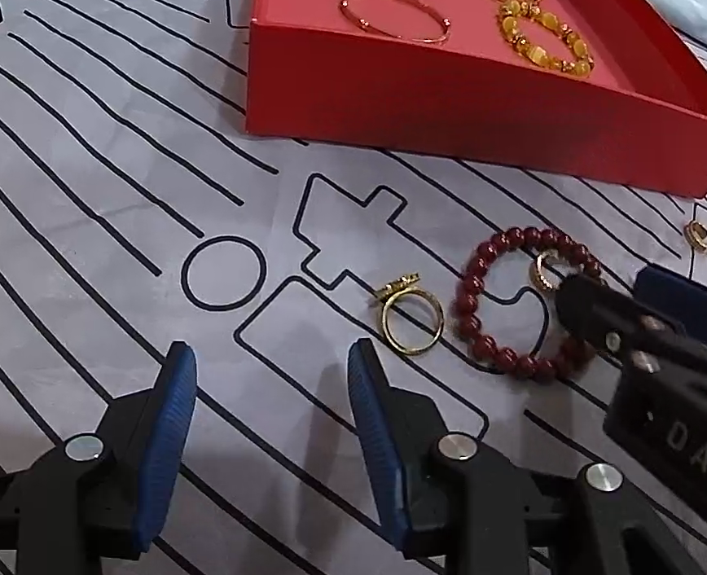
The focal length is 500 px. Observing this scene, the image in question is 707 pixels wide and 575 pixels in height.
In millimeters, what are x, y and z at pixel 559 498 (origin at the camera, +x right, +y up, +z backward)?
(37, -37, -77)

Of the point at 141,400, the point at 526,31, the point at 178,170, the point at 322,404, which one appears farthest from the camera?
the point at 526,31

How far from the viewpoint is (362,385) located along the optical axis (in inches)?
4.37

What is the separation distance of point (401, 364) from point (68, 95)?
0.163 m

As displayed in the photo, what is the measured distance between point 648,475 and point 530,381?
0.060 metres

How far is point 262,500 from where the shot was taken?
0.390 feet

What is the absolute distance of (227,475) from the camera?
120 millimetres

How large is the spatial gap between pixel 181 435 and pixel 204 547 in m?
0.036

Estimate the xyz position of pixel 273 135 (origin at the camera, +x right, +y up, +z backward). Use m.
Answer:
(-0.029, 0.055, -0.176)

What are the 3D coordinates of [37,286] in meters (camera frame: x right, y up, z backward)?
(-0.094, -0.002, -0.129)

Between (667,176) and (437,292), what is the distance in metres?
0.143

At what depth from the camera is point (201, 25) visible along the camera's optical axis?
0.207 metres

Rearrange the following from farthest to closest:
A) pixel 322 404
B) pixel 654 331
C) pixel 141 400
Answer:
pixel 322 404
pixel 654 331
pixel 141 400

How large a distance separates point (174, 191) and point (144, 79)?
64mm

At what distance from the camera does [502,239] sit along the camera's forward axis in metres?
0.172

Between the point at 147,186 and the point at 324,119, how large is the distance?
2.61 inches

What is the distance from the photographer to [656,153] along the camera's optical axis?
190 mm

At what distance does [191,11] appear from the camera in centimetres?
21.2

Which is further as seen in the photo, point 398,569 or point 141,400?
point 398,569

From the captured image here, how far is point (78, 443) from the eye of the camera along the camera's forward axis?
0.073 m

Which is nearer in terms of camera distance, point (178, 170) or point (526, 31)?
point (178, 170)

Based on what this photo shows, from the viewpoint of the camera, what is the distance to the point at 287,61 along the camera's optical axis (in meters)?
0.146
